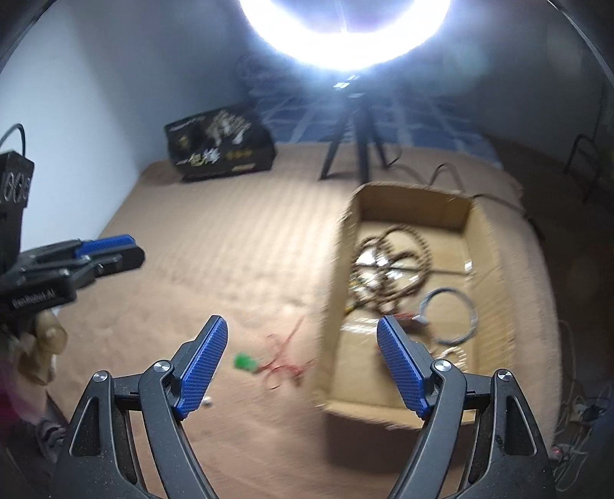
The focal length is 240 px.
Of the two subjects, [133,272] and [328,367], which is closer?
[328,367]

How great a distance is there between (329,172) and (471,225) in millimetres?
267

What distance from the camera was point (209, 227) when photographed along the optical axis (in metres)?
0.385

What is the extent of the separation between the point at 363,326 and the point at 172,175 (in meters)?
0.594

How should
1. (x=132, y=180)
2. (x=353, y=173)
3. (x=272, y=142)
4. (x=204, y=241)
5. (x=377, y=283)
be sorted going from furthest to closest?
(x=132, y=180)
(x=272, y=142)
(x=353, y=173)
(x=204, y=241)
(x=377, y=283)

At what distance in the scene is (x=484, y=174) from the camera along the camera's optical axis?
1.175 ft

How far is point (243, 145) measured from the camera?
1.382 feet

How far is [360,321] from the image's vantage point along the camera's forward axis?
0.239m

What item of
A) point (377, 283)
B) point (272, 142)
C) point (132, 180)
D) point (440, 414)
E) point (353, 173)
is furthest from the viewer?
point (132, 180)

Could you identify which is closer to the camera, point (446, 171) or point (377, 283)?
point (377, 283)

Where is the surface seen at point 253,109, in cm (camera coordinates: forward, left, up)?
(37.4, 9.0, 27.1)

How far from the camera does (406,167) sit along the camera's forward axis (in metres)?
0.396

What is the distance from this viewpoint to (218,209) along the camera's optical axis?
41.2cm

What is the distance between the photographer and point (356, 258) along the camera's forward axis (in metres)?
0.284

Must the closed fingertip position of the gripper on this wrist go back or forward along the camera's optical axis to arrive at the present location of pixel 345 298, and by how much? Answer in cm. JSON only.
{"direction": "forward", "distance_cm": 12.0}

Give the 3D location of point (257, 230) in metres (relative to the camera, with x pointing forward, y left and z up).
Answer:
(0.358, 0.068, 0.037)

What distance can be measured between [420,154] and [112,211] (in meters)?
0.807

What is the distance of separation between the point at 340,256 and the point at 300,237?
108 mm

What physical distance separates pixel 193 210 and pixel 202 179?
0.366 ft

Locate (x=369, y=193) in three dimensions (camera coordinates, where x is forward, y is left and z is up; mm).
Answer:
(290, -87, 79)

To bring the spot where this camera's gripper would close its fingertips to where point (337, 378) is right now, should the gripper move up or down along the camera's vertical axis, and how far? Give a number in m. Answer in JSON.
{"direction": "down", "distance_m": 0.084}

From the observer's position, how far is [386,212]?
0.305 metres

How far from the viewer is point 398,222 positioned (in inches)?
12.17

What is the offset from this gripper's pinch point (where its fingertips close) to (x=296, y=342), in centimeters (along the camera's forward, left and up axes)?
(11.4, 0.7, -5.8)

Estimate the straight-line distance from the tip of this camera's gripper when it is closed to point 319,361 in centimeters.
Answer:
6.6

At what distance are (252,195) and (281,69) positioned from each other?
822mm

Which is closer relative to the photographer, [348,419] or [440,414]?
[440,414]
